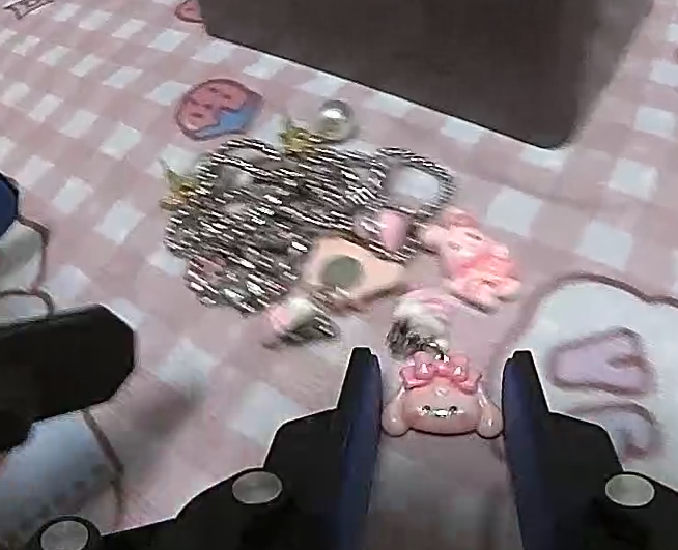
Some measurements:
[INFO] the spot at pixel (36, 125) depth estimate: 20.5 centimetres
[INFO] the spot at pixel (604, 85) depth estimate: 16.7 centimetres
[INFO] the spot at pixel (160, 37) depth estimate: 22.2 centimetres
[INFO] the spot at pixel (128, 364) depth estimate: 10.6 centimetres
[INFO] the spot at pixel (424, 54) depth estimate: 16.1 centimetres
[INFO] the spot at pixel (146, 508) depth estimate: 12.5 centimetres
